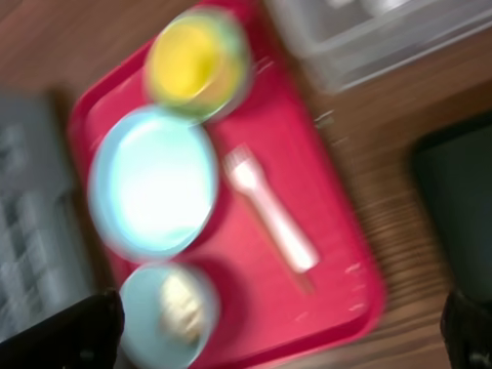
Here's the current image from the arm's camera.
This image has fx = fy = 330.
The plate seen at [154, 185] sits 14.4 inches from the gripper's fingertips.
